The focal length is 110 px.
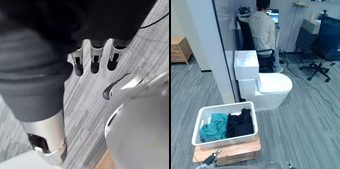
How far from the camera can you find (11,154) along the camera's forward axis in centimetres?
90.1

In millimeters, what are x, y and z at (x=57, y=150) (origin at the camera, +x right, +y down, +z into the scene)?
(-17, 42, 67)

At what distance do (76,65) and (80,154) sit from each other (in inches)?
27.11

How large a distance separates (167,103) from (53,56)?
3.46 inches

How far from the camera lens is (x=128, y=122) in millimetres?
129

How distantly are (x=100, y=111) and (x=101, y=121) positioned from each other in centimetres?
6.2

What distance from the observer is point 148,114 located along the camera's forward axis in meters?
0.112

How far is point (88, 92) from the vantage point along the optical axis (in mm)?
632

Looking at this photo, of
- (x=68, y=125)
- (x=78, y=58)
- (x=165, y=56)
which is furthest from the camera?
(x=68, y=125)

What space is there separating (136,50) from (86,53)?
0.908 ft

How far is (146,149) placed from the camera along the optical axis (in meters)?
0.095

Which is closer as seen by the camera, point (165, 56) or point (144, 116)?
point (144, 116)

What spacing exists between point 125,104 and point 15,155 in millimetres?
1107

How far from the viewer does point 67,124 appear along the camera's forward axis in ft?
2.284

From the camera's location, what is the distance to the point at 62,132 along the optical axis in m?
0.069

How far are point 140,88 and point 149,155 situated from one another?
6.8cm

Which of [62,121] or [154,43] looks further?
[154,43]

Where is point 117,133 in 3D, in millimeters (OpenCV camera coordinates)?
(45, 66, 137)

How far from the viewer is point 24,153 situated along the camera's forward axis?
0.847 metres

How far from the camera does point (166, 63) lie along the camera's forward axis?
0.485m

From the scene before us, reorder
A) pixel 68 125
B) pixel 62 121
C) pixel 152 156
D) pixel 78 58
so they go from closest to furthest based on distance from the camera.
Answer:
pixel 62 121
pixel 152 156
pixel 78 58
pixel 68 125

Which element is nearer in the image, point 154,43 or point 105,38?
point 105,38

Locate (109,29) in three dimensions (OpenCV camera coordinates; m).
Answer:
(0.018, -0.041, 0.079)
